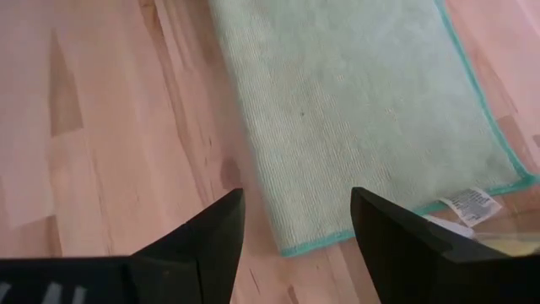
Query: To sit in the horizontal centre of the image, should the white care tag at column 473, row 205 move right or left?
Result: left
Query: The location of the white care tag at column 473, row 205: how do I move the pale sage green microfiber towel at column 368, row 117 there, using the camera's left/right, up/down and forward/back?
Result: right by 7.7cm / down by 7.1cm / back by 1.8cm
